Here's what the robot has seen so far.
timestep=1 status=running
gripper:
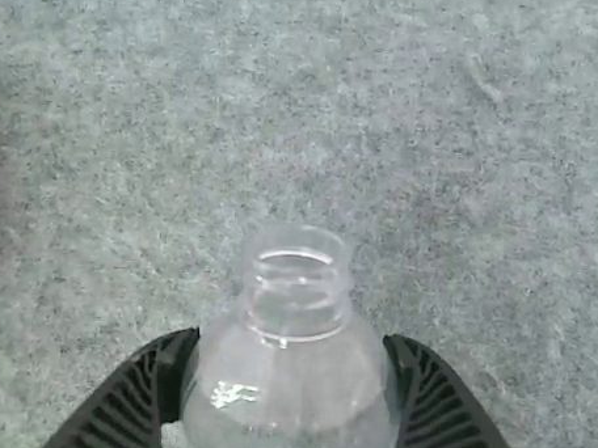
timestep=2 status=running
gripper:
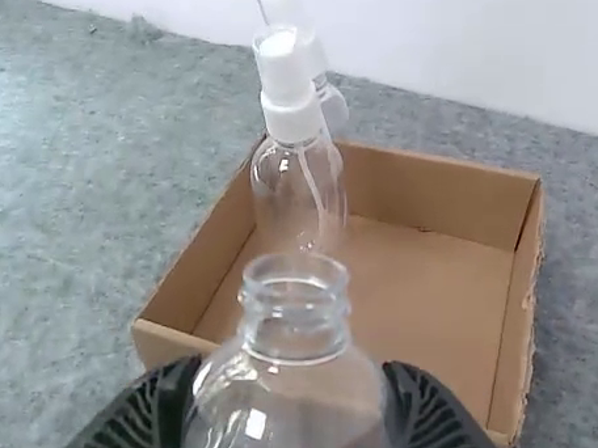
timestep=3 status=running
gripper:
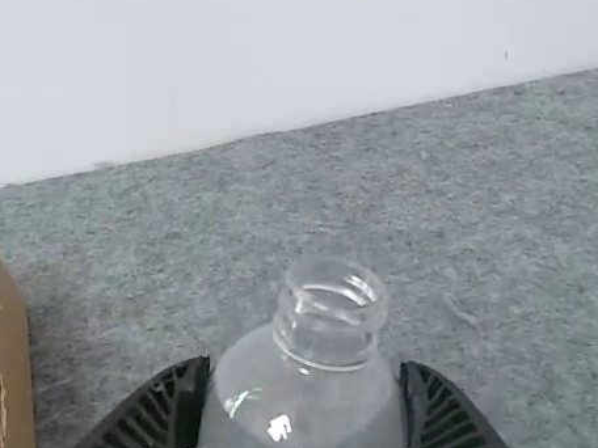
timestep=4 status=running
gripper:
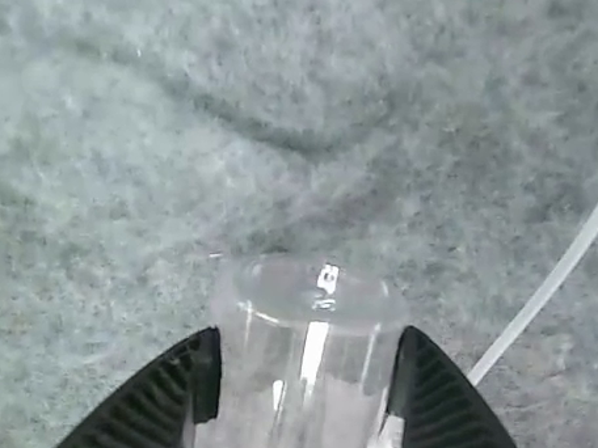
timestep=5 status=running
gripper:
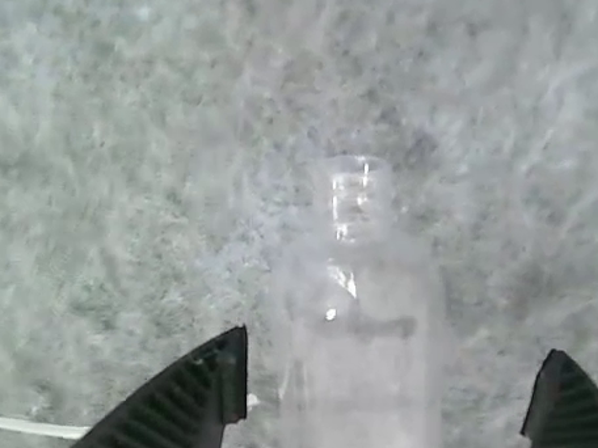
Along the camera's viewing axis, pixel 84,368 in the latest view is 18.0 cm out.
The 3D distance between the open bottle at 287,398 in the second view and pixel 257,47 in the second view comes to 15.2 cm.
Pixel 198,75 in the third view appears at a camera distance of 44.8 cm.
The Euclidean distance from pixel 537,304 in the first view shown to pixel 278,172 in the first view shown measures 11.5 cm.
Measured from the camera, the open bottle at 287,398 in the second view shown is 11.2 cm away.
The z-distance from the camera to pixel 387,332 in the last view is 17.7 cm.
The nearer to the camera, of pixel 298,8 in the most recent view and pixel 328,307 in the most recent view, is pixel 298,8 in the most recent view.
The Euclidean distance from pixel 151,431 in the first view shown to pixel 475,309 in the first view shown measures 15.6 cm.
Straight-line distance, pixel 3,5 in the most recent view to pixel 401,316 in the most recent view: 13.4 cm.
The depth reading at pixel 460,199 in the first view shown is 24.4 cm.
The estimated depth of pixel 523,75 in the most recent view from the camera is 15.8 cm.
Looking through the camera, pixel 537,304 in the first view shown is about 22.6 cm away.
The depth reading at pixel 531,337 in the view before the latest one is 15.2 cm.
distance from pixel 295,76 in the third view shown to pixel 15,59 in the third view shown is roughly 19.8 cm
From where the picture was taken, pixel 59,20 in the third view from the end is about 40.1 cm away.
